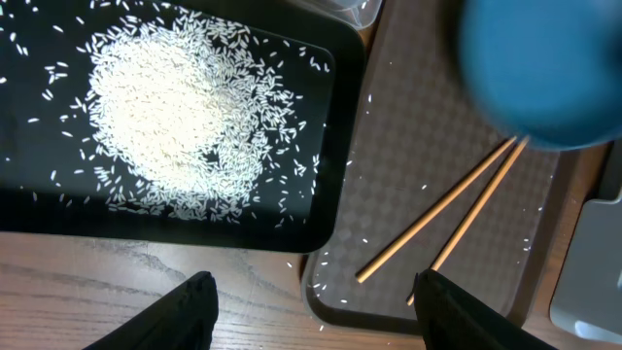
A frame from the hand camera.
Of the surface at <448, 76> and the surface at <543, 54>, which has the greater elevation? The surface at <543, 54>.
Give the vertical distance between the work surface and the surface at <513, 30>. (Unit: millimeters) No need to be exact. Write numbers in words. Sixteen millimetres.
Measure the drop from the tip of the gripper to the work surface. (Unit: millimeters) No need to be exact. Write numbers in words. One hundred ninety-three millimetres.
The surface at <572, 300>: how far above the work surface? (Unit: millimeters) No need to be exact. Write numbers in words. Twenty-two millimetres.
